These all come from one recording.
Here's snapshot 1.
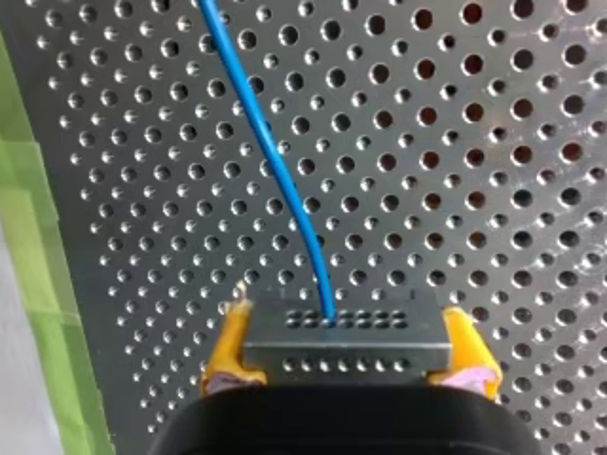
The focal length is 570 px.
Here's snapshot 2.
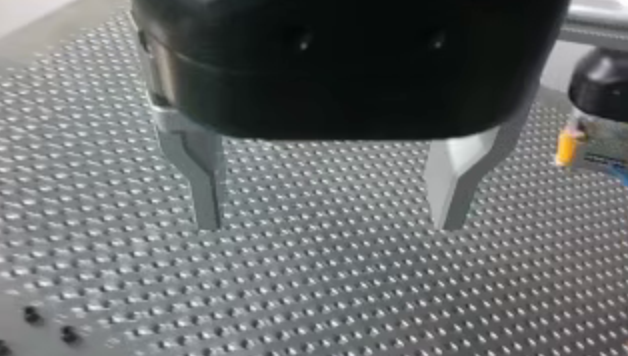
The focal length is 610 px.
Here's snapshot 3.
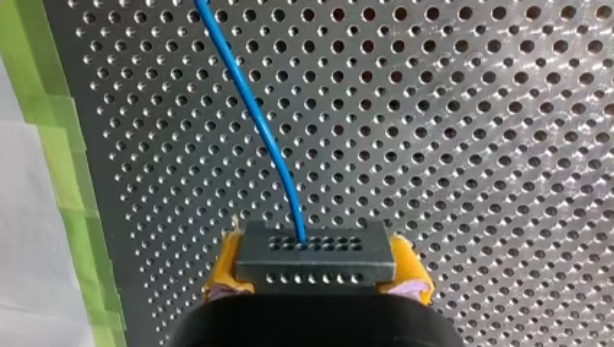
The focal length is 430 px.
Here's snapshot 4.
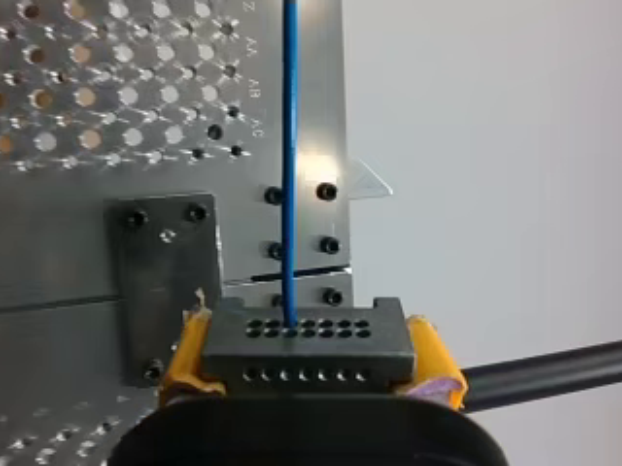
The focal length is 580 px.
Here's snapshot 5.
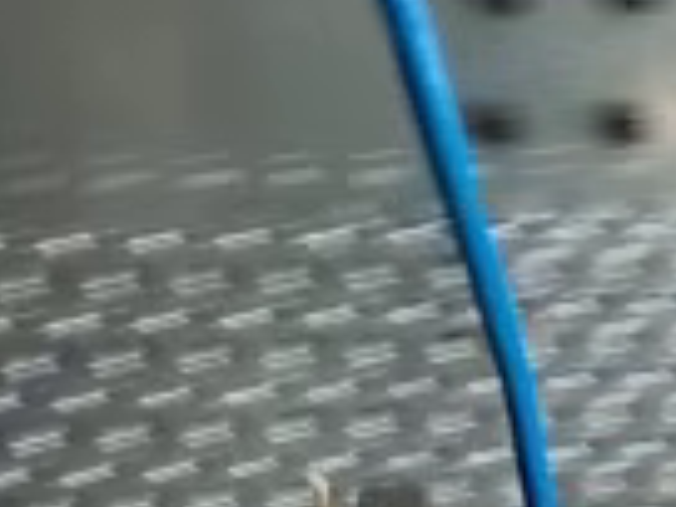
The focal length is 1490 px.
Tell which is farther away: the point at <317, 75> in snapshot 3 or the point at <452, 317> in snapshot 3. the point at <452, 317> in snapshot 3
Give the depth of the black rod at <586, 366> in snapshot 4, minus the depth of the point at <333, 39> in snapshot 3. 13.2 cm
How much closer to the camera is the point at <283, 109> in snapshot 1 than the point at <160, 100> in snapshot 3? 6.6 cm
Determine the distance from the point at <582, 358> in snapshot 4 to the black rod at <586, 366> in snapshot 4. 0.6 cm
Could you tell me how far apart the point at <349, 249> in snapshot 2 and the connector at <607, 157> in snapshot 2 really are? 21.3 cm
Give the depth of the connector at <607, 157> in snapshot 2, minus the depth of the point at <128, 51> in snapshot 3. 12.3 cm
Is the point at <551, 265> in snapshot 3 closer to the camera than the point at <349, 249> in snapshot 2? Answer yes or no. yes
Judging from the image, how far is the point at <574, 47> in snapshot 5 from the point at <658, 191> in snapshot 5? 4.1 cm
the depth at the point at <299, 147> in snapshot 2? 63.0 cm
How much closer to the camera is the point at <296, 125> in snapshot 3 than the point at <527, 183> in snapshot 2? 35.5 cm
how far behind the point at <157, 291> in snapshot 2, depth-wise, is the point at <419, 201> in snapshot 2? 16.7 cm
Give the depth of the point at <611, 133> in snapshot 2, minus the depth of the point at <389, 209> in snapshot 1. 16.1 cm
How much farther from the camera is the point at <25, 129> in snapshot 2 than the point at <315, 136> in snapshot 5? 19.1 cm
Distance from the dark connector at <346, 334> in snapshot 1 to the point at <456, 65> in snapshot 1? 17.1 cm
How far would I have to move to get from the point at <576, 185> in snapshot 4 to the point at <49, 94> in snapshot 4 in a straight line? 32.8 cm
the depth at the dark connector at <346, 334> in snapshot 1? 11.0 cm
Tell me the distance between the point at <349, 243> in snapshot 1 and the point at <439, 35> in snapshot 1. 10.8 cm
